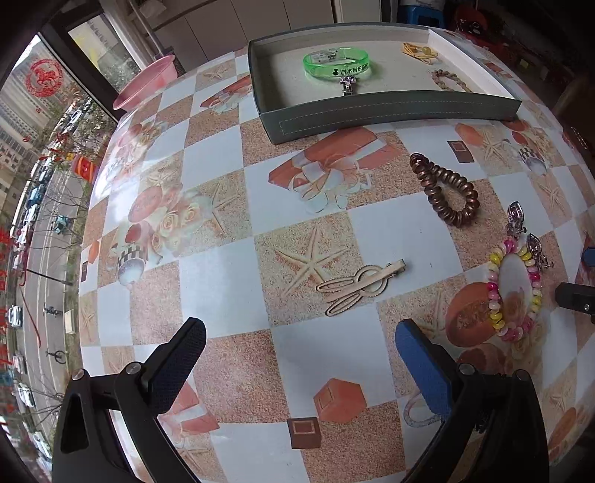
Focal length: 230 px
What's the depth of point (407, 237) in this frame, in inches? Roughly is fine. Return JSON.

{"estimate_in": 5}

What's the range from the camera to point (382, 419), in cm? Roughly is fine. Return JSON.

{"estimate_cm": 11}

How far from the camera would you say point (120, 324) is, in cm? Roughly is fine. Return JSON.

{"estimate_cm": 16}

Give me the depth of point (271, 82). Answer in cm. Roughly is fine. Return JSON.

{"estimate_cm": 21}

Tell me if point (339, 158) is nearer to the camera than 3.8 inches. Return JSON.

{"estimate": false}

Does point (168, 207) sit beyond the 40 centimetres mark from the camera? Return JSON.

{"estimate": false}

